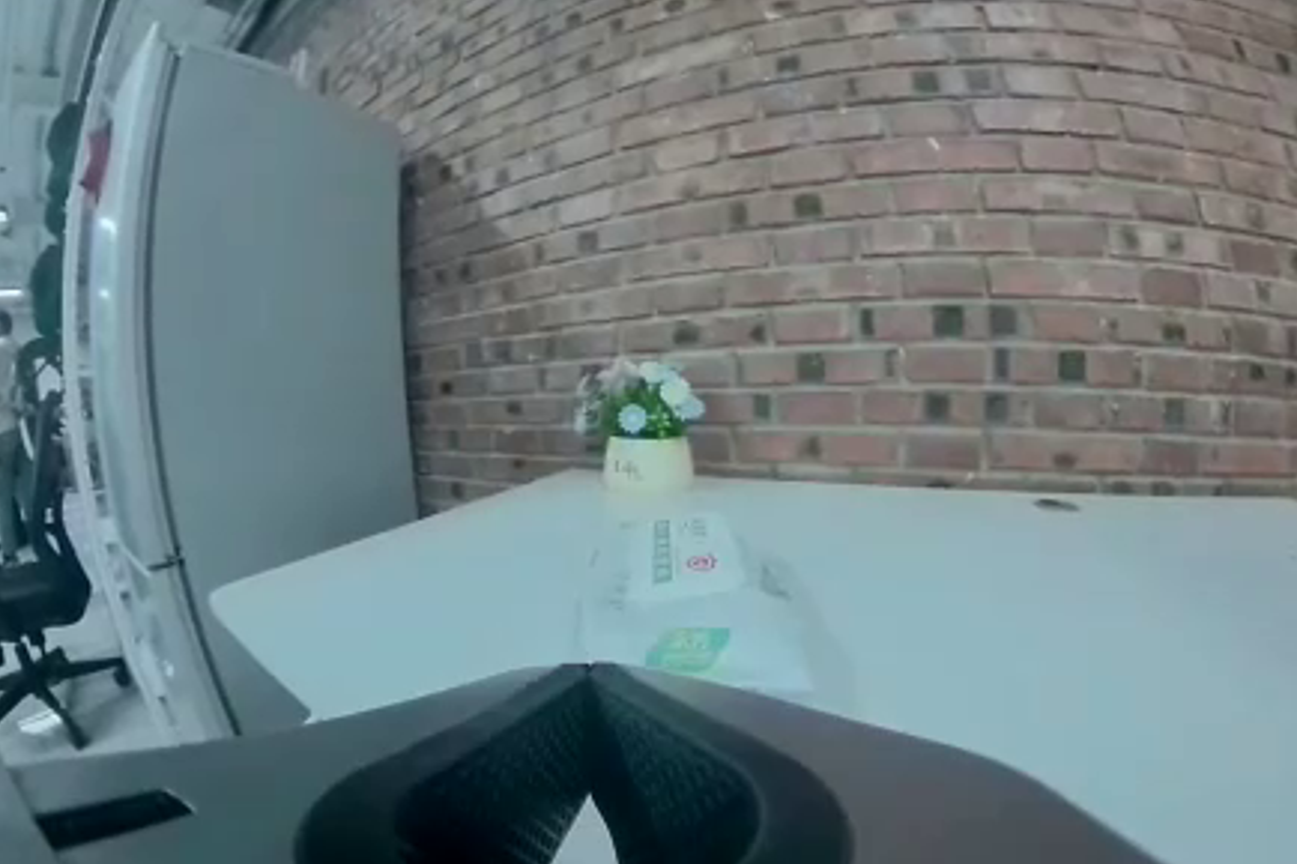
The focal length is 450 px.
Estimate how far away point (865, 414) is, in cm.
58.0
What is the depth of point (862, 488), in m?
0.572
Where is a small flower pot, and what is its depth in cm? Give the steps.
Position in the image: (644, 458)
Endpoints: (605, 467), (691, 467)
Apparent span = 691 − 605 = 86 px
Actual span ≈ 11.8 cm
Distance from the camera = focal length × actual span ÷ apparent span = 450 × 11.8 ÷ 86 = 61.7 cm
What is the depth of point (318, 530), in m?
0.720
